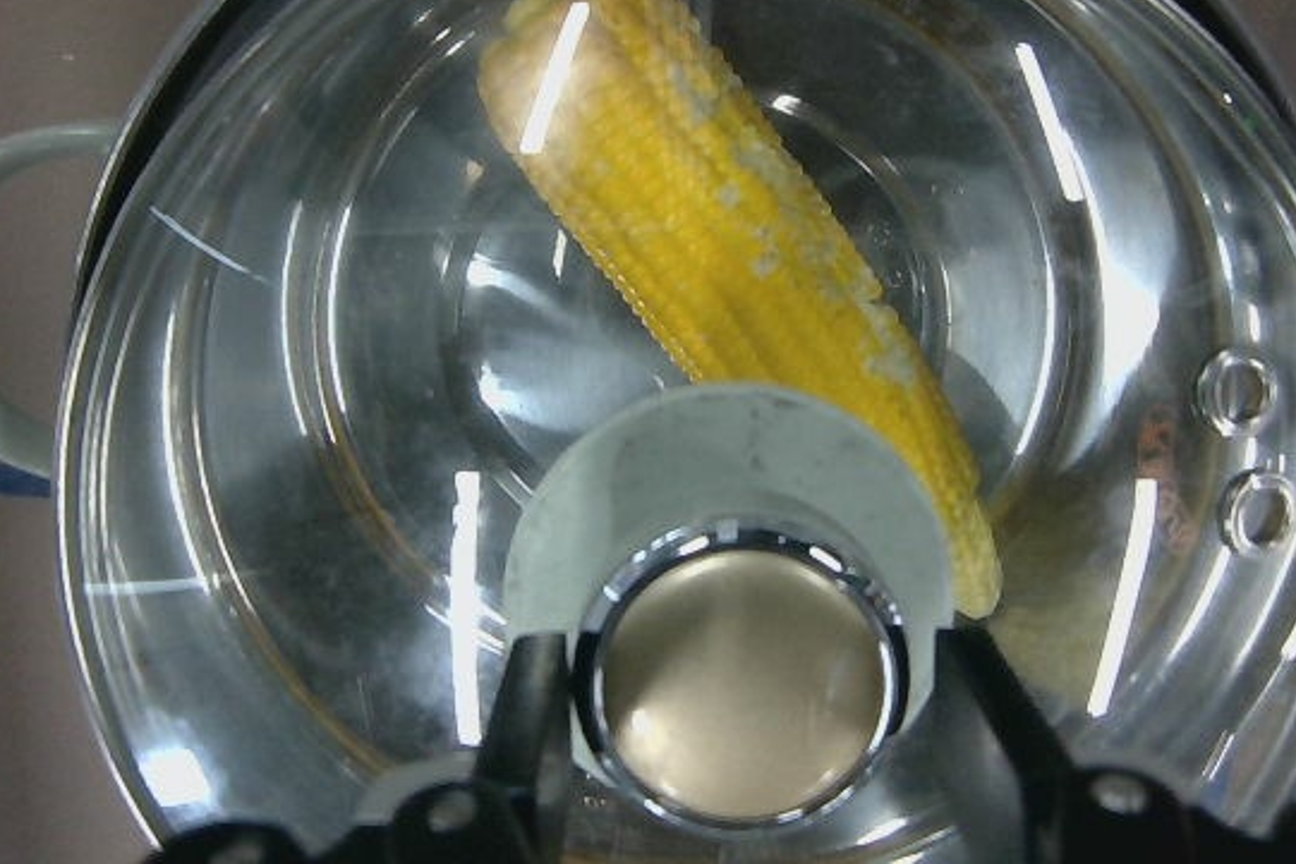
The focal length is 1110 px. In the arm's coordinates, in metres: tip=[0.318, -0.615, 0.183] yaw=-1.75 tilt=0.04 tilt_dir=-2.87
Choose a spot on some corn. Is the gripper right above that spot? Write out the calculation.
Corn: pixel (624, 116)
Where the gripper would land: (750, 690)
Gap right in the picture ≈ -0.018 m
Gap up in the picture ≈ 0.083 m
Picture right, in the arm's axes = (cos(yaw), sin(yaw)) = (cos(-1.75), sin(-1.75)) = (-0.178, -0.984)
Picture up, in the arm's axes = (-sin(yaw), cos(yaw)) = (0.984, -0.178)
Move = gap right * picture right + gap up * picture up = -0.018 * (-0.178, -0.984) + 0.083 * (0.984, -0.178) = (0.085, 0.003) m
New position = tip + move = (0.318, -0.615) + (0.085, 0.003) = (0.403, -0.612) m
Distance to move = sqrt(0.085^2 + 0.003^2) = 0.085 m
Lined up (within 0.02 m)? 0.085 >= 0.02, so no
